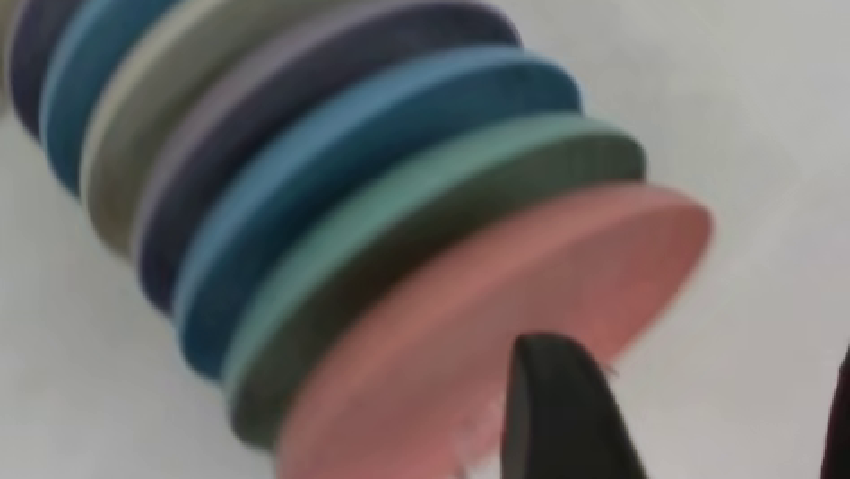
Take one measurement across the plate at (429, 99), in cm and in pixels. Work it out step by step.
Real size ≈ 16.0 cm
Edge pixels: (175, 309), (522, 52)
Apparent size = sqrt((522 - 175)^2 + (309 - 52)^2) = 432 px
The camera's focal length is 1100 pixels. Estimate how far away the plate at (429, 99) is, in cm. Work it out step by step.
Distance from the camera = focal length * real size / apparent size = 1100 * 16.0 / 432 = 40.7 cm
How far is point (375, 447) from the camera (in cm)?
41.8
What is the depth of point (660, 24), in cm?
56.7
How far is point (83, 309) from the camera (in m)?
0.59
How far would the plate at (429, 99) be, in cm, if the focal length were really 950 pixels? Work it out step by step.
Distance from the camera = focal length * real size / apparent size = 950 * 16.0 / 432 = 35.2 cm
